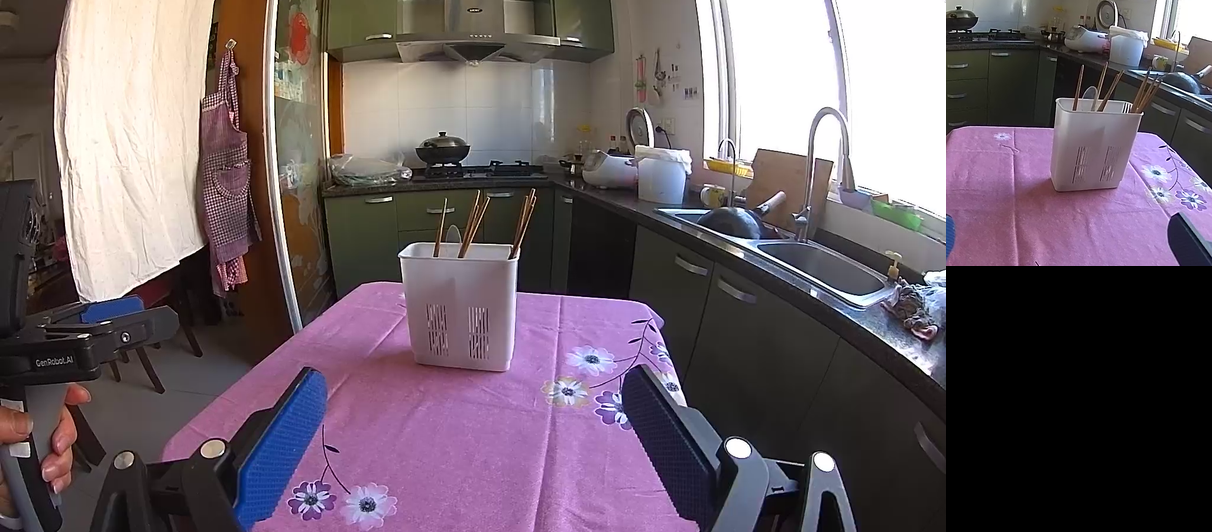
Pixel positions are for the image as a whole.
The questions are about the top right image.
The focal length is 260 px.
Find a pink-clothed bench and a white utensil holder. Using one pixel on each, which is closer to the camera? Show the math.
Pink-clothed bench: at (1022, 247), depth ≈ 33.6 cm
White utensil holder: at (1095, 146), depth ≈ 42.5 cm
Comparison: 33.6 < 42.5
Answer: pink-clothed bench
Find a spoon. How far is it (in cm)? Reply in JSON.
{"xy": [1091, 95], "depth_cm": 43.9}
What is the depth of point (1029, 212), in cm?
40.2
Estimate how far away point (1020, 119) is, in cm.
210.9
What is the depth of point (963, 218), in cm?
36.7
